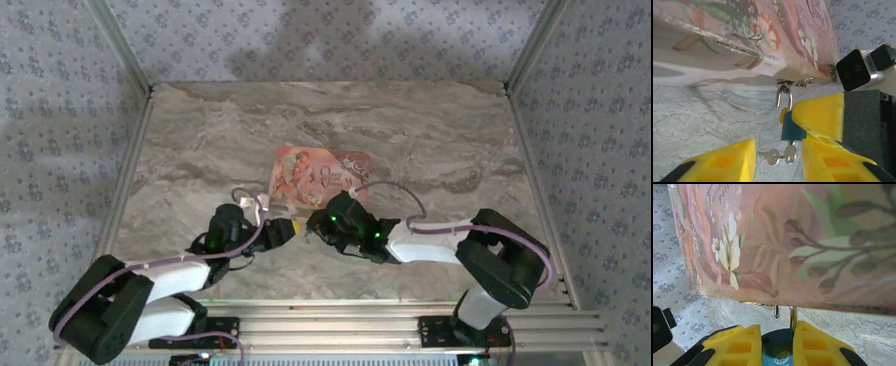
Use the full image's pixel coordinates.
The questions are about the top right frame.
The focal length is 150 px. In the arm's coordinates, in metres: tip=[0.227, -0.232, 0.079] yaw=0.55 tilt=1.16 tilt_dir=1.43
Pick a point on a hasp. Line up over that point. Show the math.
Hasp: at (787, 82)
Spot straight below the gripper: (714, 145)
Gap right in the image ≈ 0.022 m
Gap up in the image ≈ 0.052 m
Image right, in the arm's axes = (cos(yaw), sin(yaw)) = (cos(0.55), sin(0.55)) = (0.853, 0.523)
Image up, in the arm's axes = (-sin(yaw), cos(yaw)) = (-0.523, 0.853)
Move = gap right × image right + gap up × image up = 0.022 × (0.853, 0.523) + 0.052 × (-0.523, 0.853) = (-0.008, 0.056) m
New position = tip + move = (0.227, -0.232) + (-0.008, 0.056) = (0.219, -0.176) m
Distance to move = √((-0.008)² + 0.056²) = 0.057 m
Lined up to begin with (within 0.02 m)? 0.057 ≥ 0.02, so no
